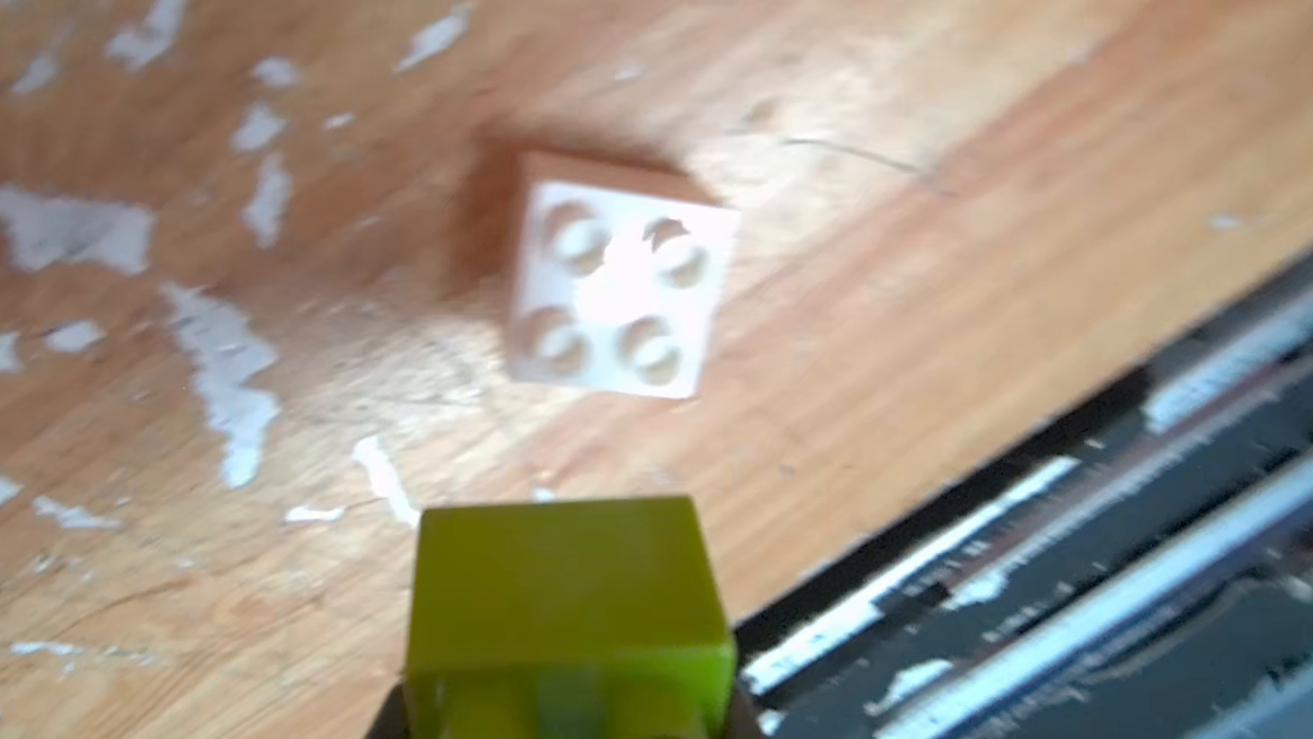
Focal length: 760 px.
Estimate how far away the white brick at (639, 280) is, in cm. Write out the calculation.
Physical size: about 3.4 cm
Opposite edges: (513, 263), (722, 292)
Size in the image = sqrt((722 - 513)^2 + (292 - 263)^2) = 211 px
Distance from the camera = focal length * physical size / size in the image = 760 * 3.4 / 211 = 12.2 cm
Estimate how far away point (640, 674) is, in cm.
7.5
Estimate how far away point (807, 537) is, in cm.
17.0
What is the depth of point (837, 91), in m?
0.135
